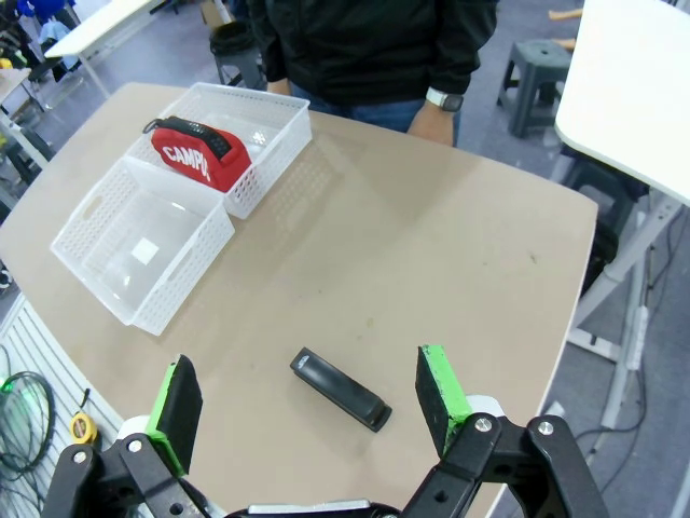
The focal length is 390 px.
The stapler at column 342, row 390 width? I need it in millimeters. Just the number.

33

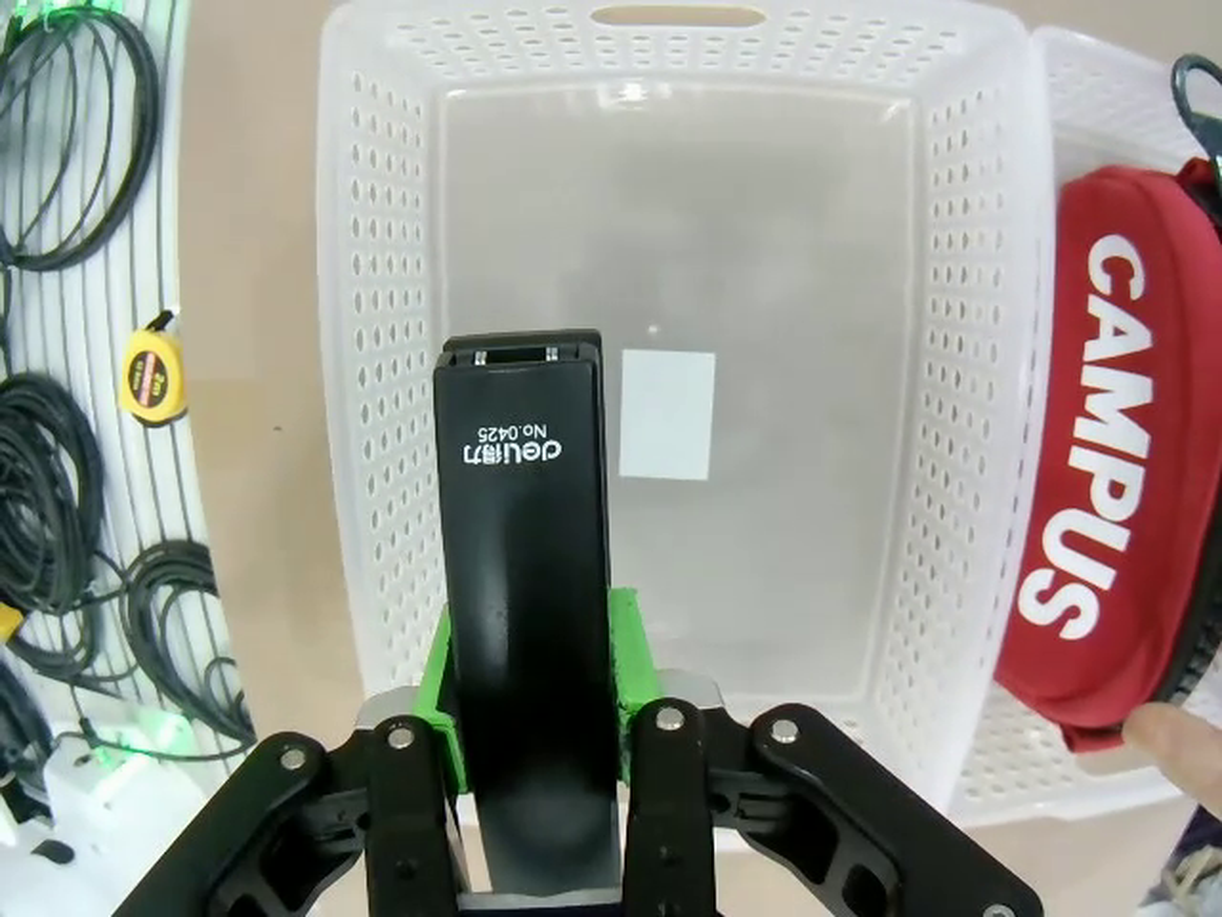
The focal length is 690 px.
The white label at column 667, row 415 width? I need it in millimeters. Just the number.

35

